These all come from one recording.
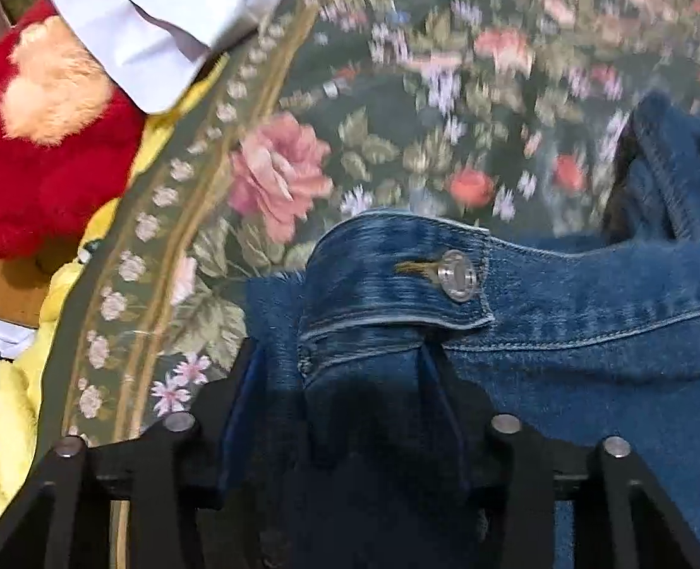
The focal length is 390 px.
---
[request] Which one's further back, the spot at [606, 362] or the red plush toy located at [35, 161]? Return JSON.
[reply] {"result": "red plush toy located at [35, 161]"}
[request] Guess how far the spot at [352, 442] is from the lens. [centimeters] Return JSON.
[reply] {"result_cm": 10.6}
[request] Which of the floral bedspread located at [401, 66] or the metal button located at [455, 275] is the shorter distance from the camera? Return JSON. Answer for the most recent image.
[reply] {"result": "metal button"}
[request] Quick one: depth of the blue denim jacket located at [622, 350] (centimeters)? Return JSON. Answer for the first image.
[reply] {"result_cm": 11.7}
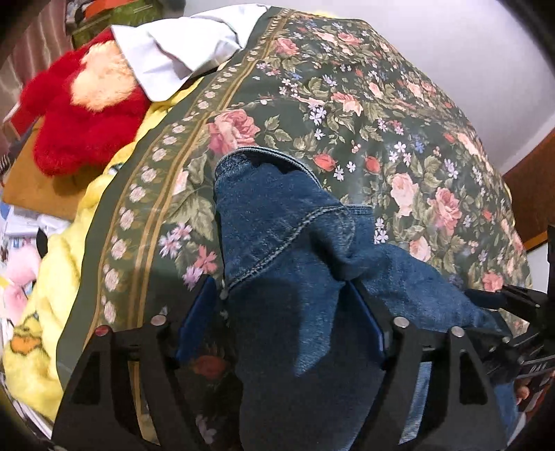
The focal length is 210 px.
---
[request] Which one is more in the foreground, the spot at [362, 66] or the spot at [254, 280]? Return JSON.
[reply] {"result": "spot at [254, 280]"}
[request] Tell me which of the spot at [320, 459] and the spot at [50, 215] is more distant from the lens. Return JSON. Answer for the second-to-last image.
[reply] {"result": "spot at [50, 215]"}
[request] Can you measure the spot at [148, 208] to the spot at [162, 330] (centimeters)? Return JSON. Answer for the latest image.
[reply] {"result_cm": 7.8}
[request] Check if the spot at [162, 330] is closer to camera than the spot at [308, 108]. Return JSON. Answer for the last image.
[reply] {"result": true}
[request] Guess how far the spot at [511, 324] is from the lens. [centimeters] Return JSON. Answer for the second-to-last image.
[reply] {"result_cm": 11.3}
